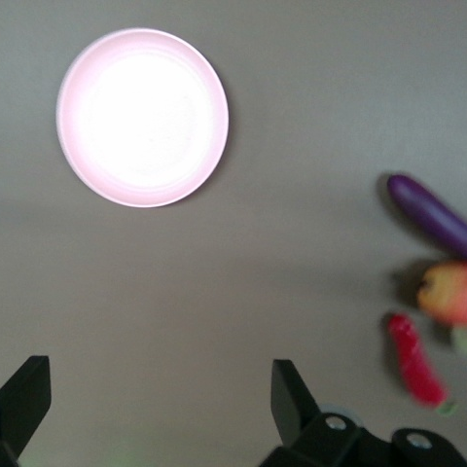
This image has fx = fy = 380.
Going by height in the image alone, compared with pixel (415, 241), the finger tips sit lower.
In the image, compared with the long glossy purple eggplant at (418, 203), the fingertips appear lower.
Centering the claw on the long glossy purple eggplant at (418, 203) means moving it 27.3 centimetres to the right and 7.7 centimetres up.
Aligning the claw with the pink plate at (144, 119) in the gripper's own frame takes 3.9 centimetres to the left and 17.8 centimetres up.
